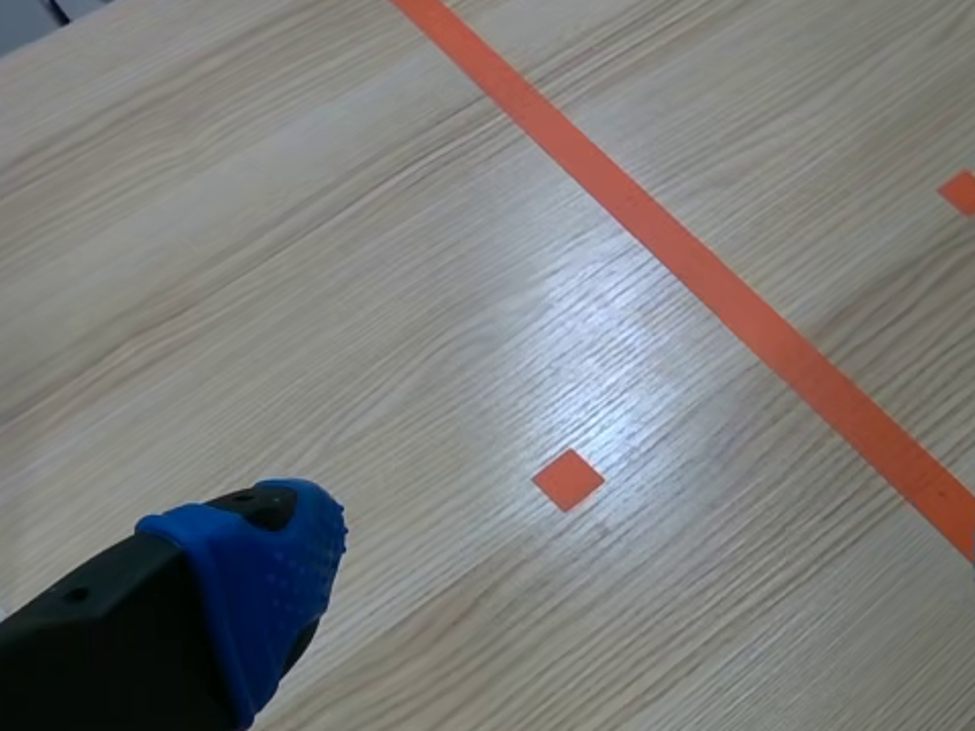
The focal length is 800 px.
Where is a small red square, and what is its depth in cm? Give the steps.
Pixel: (570, 477)
Edges: (550, 497), (585, 463)
Span in pixels = √((585 − 550)² + (497 − 463)²) = 49 px
Actual span ≈ 1.9 cm
Distance from the camera = focal length × actual span / span in pixels = 800 × 1.9 / 49 = 31.0 cm
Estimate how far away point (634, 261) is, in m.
0.344
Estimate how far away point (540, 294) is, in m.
0.341
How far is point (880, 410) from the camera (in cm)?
30.8
